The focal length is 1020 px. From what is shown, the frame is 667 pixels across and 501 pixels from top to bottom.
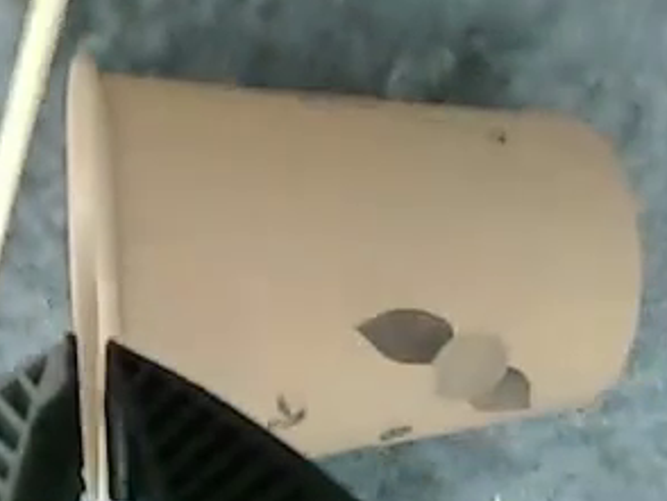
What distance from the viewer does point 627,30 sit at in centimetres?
20.5

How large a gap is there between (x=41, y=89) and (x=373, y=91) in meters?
0.064

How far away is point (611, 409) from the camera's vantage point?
244mm

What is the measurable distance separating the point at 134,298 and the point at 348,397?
0.136 feet

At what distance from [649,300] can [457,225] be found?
8.3 centimetres

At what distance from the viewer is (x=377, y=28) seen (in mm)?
197

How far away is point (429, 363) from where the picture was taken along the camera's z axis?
16.7cm

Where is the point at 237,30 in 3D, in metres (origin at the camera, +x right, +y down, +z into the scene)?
(-0.018, -0.041, 0.192)

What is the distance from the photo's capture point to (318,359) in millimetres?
152

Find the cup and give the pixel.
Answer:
[355, 268]

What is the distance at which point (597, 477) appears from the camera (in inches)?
9.97

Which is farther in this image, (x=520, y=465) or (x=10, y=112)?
(x=520, y=465)

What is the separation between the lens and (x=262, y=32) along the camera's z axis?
193 millimetres

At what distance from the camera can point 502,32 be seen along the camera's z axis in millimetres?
201

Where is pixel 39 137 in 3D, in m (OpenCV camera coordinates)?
(-0.057, -0.022, 0.195)

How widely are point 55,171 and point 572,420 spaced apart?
0.427ft
